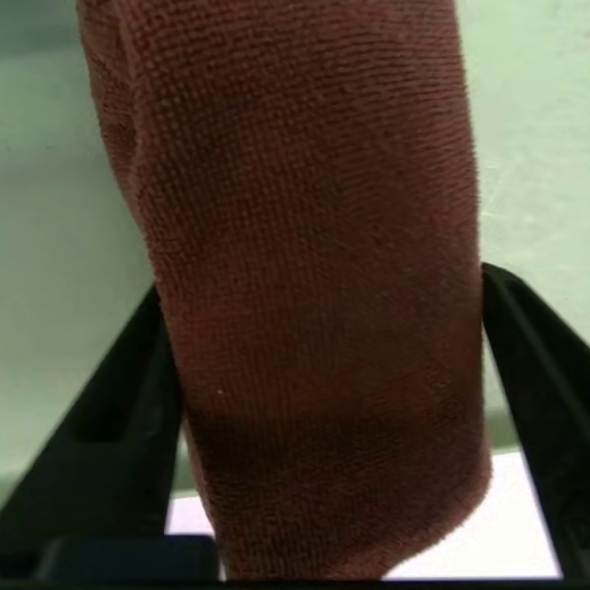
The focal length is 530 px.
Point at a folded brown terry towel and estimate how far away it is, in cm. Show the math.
Location: (312, 288)
Edge pixels: (160, 297), (478, 258)
Size in pixels = √((478 - 160)² + (297 - 258)²) = 320 px
Physical size ≈ 6.1 cm
Distance = focal length × physical size / size in pixels = 530 × 6.1 / 320 = 10.1 cm
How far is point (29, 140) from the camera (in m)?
0.14
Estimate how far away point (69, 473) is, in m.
0.08
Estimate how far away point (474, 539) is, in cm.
19.0
